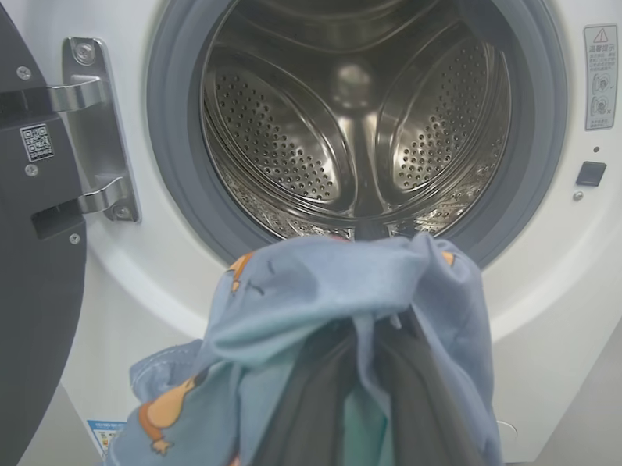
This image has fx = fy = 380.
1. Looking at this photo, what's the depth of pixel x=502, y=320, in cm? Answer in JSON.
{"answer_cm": 37.9}
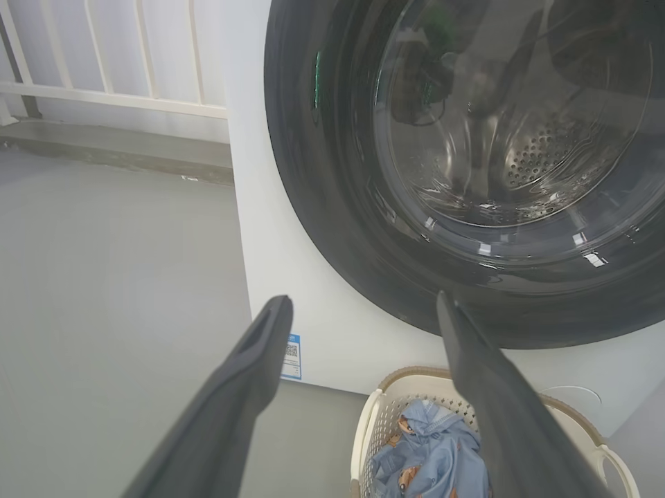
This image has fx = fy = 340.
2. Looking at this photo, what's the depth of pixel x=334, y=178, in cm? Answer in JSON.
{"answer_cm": 34.4}
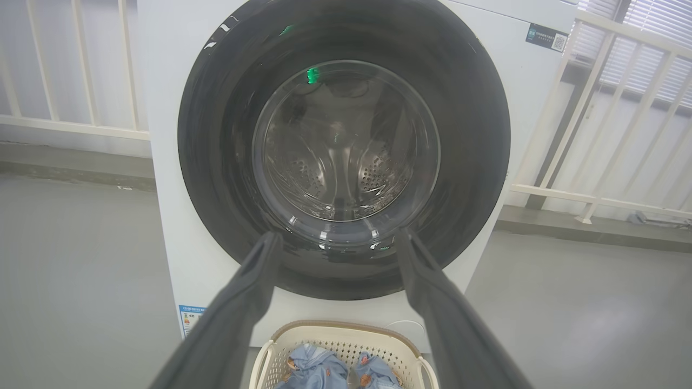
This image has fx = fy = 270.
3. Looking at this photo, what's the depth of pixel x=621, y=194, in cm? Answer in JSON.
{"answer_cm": 120.7}
